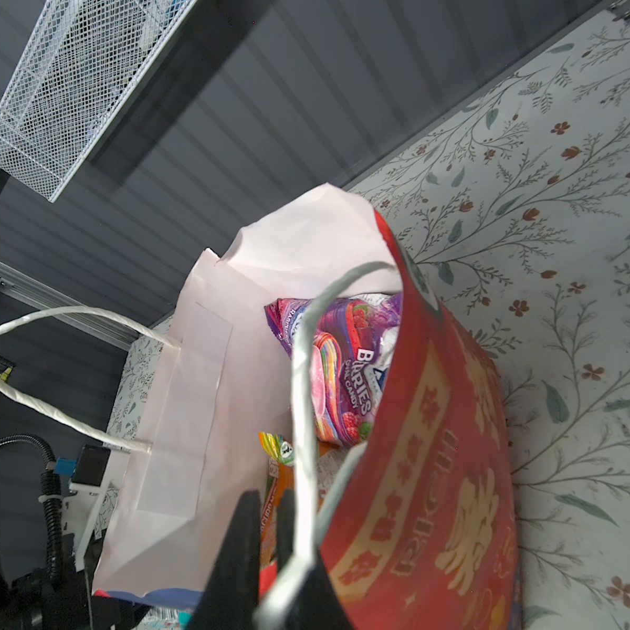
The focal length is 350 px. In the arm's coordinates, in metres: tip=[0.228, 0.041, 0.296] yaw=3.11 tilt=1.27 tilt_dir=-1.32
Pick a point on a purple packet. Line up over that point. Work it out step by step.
Purple packet: pixel (339, 370)
Spot straight below the gripper: (273, 510)
Error right in the picture ≈ -0.033 m (measured in the arm's xy plane; from this camera angle, the point appears right of the landing spot)
Error up in the picture ≈ 0.100 m
Picture right, in the arm's axes = (cos(yaw), sin(yaw)) = (cos(3.11), sin(3.11)) = (-1.000, 0.032)
Picture up, in the arm's axes = (-sin(yaw), cos(yaw)) = (-0.032, -1.000)
Move = error right × picture right + error up × picture up = -0.033 × (-1.000, 0.032) + 0.100 × (-0.032, -1.000) = (0.030, -0.101) m
Target = tip + move = (0.228, 0.041) + (0.030, -0.101) = (0.258, -0.060) m
Distance to move = √(0.030² + (-0.101)²) = 0.105 m
Lined up to begin with (within 0.02 m)? 0.105 ≥ 0.02, so no
